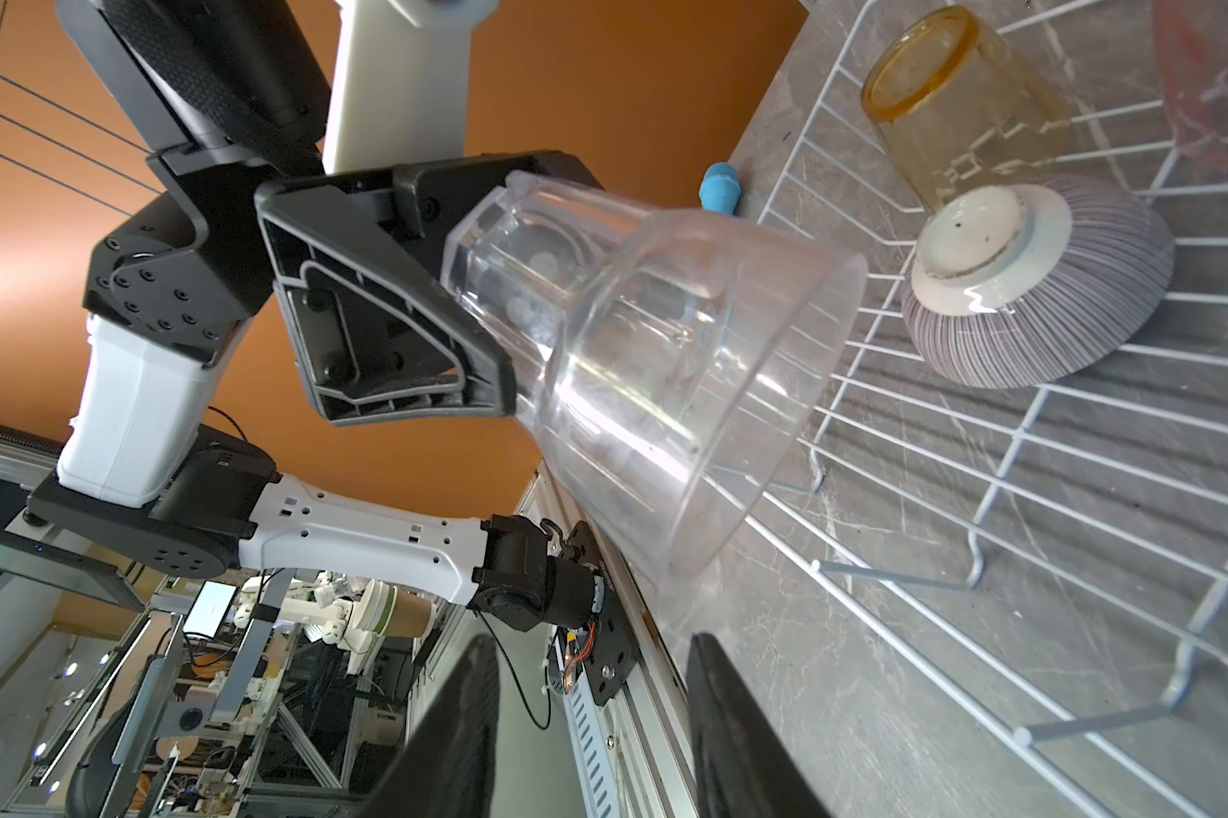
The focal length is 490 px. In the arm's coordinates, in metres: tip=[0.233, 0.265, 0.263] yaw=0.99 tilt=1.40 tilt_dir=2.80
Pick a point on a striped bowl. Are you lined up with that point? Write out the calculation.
Striped bowl: at (1032, 293)
Spot straight below the gripper: (1096, 790)
Gap right in the picture ≈ 0.099 m, after correcting for the viewing angle (in raw pixels, the point is left of the landing spot)
Gap up in the picture ≈ 0.153 m
Picture right, in the arm's axes = (cos(yaw), sin(yaw)) = (cos(0.99), sin(0.99)) = (0.549, 0.836)
Picture up, in the arm's axes = (-sin(yaw), cos(yaw)) = (-0.836, 0.549)
Move = gap right × picture right + gap up × picture up = 0.099 × (0.549, 0.836) + 0.153 × (-0.836, 0.549) = (-0.074, 0.167) m
Goal = tip + move = (0.233, 0.265) + (-0.074, 0.167) = (0.159, 0.432) m
Distance to move = √((-0.074)² + 0.167²) = 0.183 m
Lined up (within 0.02 m)? 0.183 ≥ 0.02, so no
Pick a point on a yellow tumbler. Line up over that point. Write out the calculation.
Yellow tumbler: at (964, 106)
Spot straight below the gripper: (1096, 790)
Gap right in the picture ≈ 0.136 m, after correcting for the viewing angle (in raw pixels, the point is left of the landing spot)
Gap up in the picture ≈ 0.253 m
Picture right, in the arm's axes = (cos(yaw), sin(yaw)) = (cos(0.99), sin(0.99)) = (0.549, 0.836)
Picture up, in the arm's axes = (-sin(yaw), cos(yaw)) = (-0.836, 0.549)
Move = gap right × picture right + gap up × picture up = 0.136 × (0.549, 0.836) + 0.253 × (-0.836, 0.549) = (-0.137, 0.253) m
Goal = tip + move = (0.233, 0.265) + (-0.137, 0.253) = (0.096, 0.518) m
Distance to move = √((-0.137)² + 0.253²) = 0.288 m
Lined up already (within 0.02 m)? 0.288 ≥ 0.02, so no
